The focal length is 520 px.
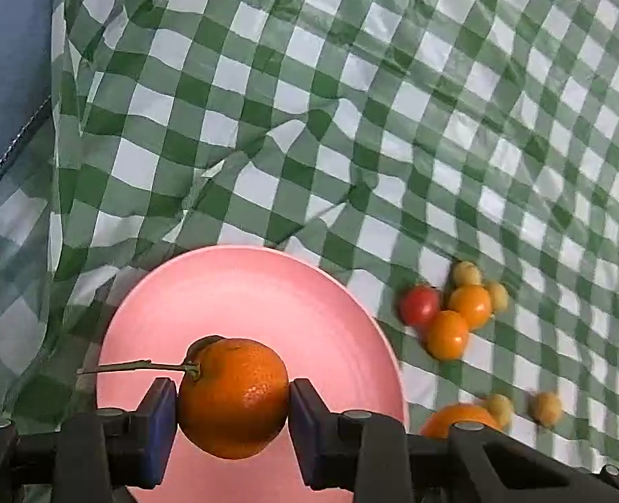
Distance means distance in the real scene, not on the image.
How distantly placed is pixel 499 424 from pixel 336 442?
32.7 cm

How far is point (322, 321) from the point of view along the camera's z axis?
350 mm

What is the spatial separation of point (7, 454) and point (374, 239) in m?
0.374

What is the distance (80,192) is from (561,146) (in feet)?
1.638

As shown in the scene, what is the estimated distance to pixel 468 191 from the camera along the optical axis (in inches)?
20.20

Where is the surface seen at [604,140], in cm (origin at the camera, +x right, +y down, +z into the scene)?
(36.5, -13.5, 54.5)

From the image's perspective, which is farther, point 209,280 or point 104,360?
point 209,280

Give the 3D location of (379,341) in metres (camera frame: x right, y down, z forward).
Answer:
(0.049, 0.061, 0.347)

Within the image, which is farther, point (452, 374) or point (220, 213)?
point (452, 374)

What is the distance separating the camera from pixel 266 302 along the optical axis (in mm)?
339

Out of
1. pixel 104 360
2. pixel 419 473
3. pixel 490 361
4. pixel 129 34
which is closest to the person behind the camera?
pixel 419 473

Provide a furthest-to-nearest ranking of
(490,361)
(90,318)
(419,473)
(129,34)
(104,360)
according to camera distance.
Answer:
(490,361)
(129,34)
(90,318)
(104,360)
(419,473)

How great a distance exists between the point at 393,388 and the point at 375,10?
0.354 m

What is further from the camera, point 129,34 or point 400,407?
point 129,34

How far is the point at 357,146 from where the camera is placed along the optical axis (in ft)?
1.555

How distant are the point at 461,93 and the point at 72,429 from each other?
50.8 centimetres

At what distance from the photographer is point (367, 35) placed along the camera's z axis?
0.476m

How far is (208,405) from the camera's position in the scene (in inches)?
5.08

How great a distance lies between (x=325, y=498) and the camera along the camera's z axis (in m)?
0.288

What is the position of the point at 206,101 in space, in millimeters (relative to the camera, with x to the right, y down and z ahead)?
(-82, -124, 404)

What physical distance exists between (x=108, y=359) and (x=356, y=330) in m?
0.169

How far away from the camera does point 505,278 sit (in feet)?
1.575

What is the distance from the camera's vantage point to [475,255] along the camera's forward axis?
471 mm
